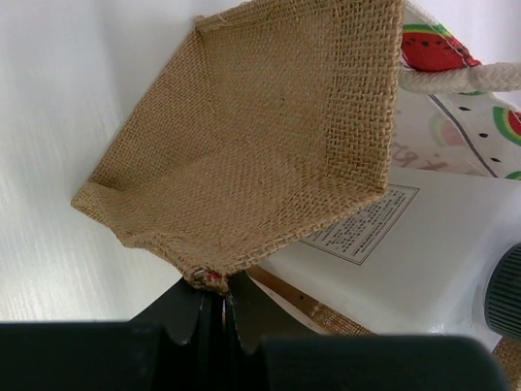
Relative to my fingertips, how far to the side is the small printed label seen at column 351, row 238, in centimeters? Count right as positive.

6.2

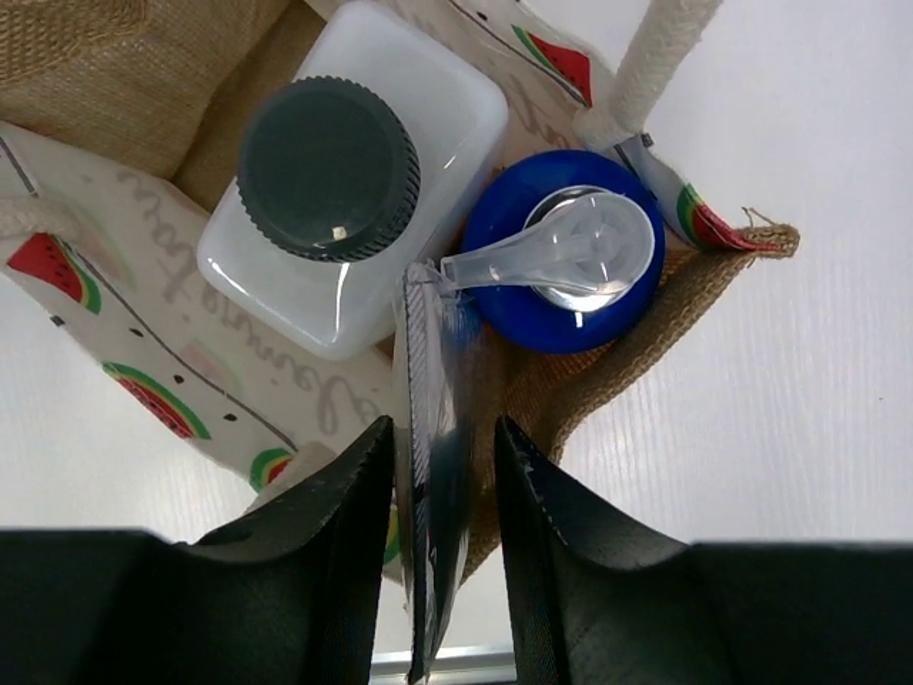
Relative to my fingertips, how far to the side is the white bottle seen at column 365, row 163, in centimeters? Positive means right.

-1.3

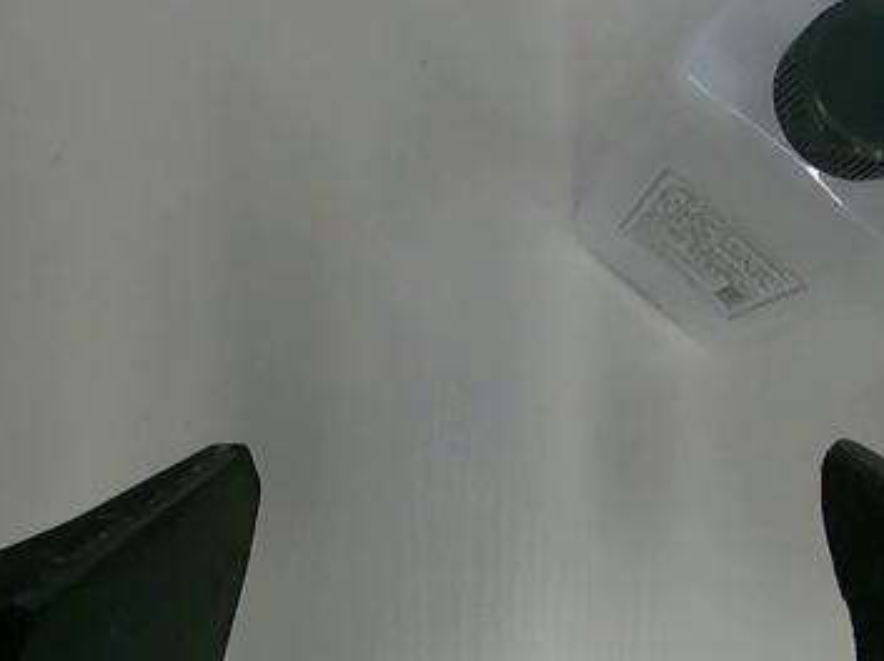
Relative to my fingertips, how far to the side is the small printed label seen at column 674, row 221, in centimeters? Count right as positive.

4.0

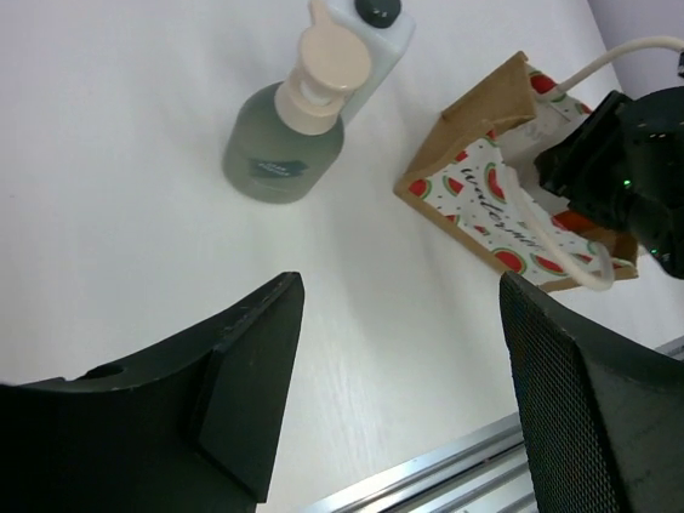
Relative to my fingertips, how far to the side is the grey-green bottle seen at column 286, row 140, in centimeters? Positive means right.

-8.2

